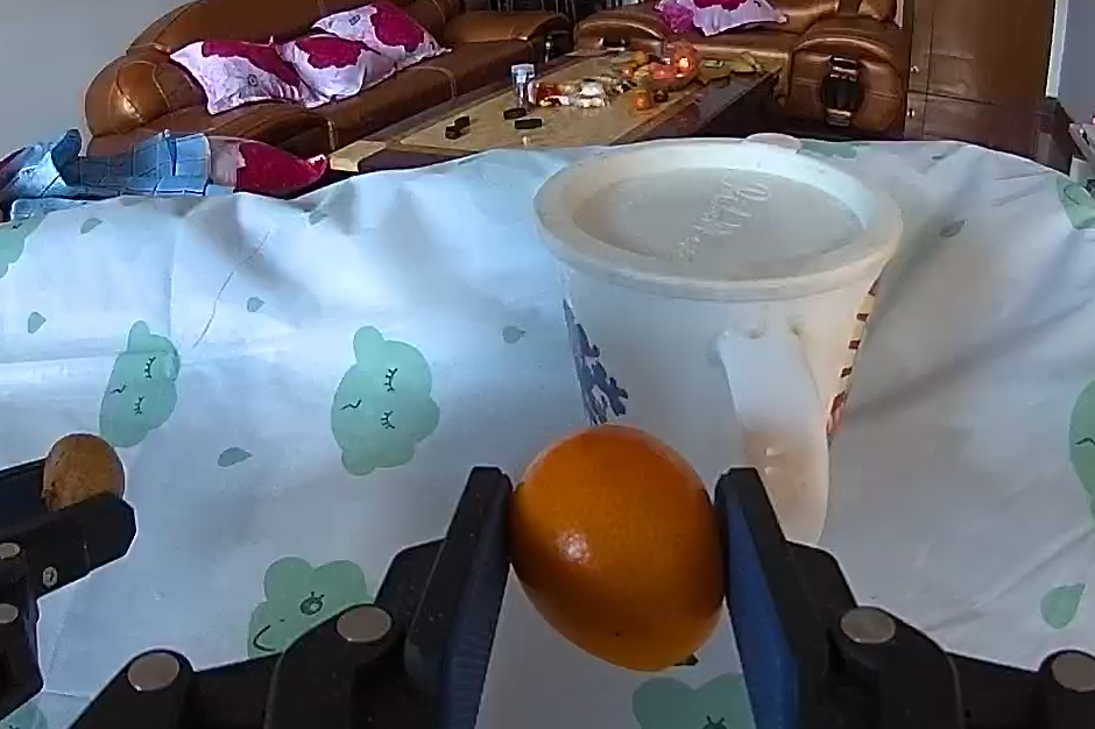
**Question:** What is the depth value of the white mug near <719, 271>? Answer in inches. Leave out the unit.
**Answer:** 6.1

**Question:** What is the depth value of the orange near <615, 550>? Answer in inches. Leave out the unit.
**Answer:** 3.9

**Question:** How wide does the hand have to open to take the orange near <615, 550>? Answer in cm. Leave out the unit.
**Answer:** 3.1

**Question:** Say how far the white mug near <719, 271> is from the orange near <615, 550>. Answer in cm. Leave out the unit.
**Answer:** 7.4

